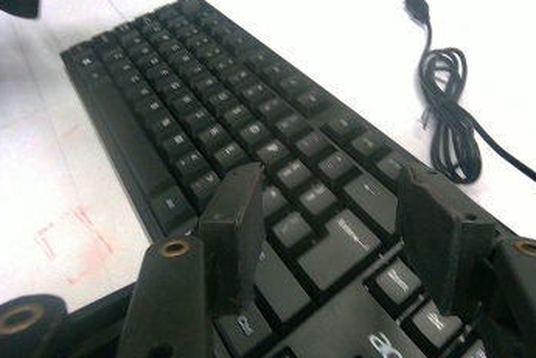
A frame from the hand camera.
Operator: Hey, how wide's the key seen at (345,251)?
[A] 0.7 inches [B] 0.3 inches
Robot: [A]
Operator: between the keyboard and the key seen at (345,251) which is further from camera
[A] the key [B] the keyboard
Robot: [B]
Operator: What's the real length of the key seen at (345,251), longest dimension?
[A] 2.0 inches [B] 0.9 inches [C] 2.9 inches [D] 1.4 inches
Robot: [D]
